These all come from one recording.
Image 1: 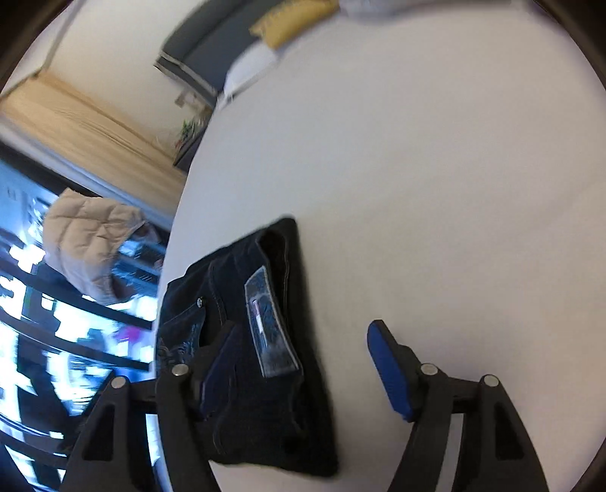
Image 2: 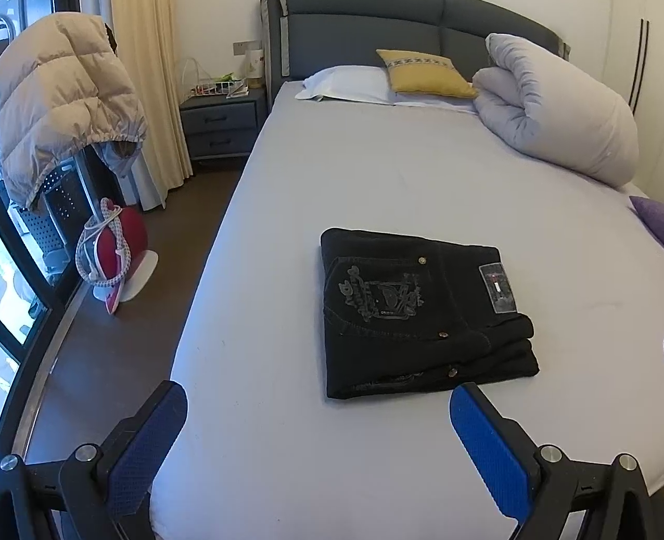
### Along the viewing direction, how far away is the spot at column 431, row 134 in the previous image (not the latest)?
About 17.3 cm.

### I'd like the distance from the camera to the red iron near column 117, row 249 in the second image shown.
About 129.9 cm.

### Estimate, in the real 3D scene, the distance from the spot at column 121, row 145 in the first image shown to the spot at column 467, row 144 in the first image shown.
About 224.2 cm.

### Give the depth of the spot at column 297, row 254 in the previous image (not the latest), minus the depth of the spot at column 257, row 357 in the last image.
-21.6 cm.

